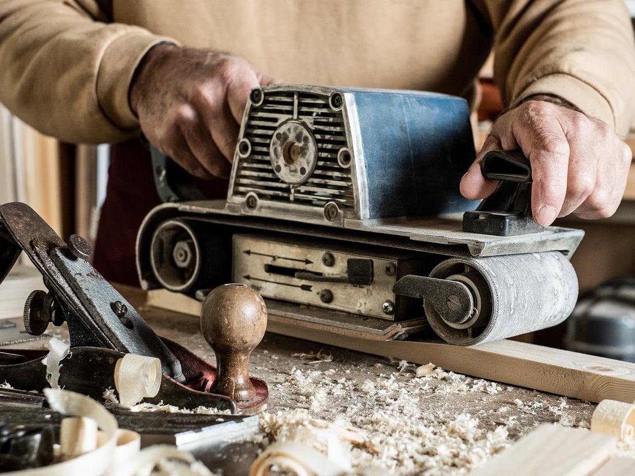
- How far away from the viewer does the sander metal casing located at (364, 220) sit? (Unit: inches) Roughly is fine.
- Looks like 35 in.
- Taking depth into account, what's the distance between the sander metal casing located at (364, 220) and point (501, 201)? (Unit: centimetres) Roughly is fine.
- 10 cm
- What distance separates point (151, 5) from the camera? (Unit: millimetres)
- Close to 1187 mm.
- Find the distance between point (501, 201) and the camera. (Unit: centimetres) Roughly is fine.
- 89 cm.
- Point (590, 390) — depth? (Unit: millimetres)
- I'd say 847 mm.
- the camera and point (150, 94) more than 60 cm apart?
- yes
